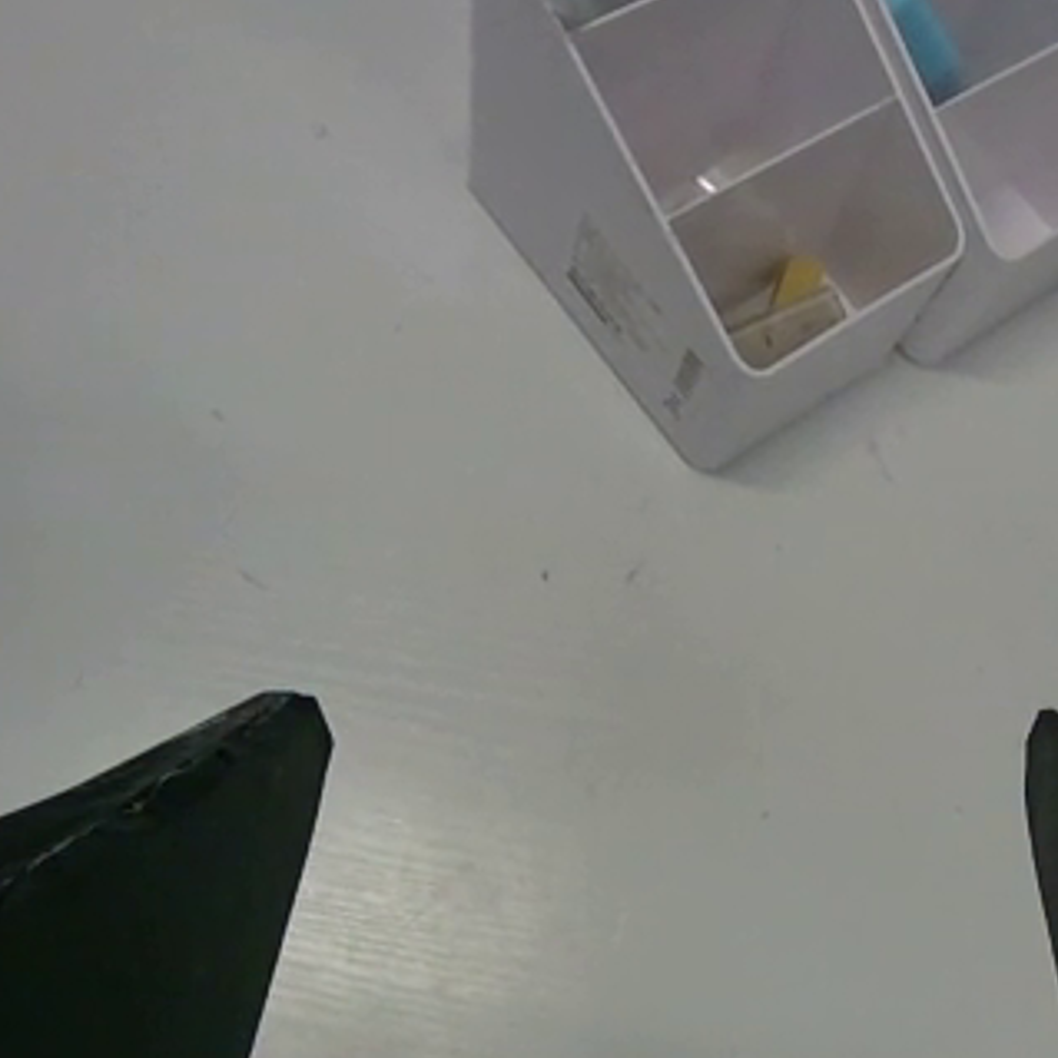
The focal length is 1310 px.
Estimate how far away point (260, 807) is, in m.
0.13
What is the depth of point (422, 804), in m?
0.38
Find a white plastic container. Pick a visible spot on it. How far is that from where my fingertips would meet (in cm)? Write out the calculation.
Where the fingertips would meet: pixel (666, 731), depth ≈ 14.9 cm
White plastic container: pixel (694, 124), depth ≈ 43.5 cm
Ahead = object depth - fingertip depth = 43.5 - 14.9 = 28.6 cm
Right of the fingertips ≈ -0.2 cm
Down from the fingertips ≈ -17.1 cm
Total distance = √(ahead² + right² + down²) = √(28.6² + (-0.2)² + (-17.1)²) = 33.3 cm
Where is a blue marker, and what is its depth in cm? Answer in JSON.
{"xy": [930, 44], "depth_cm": 41.7}
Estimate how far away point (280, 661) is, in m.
0.39
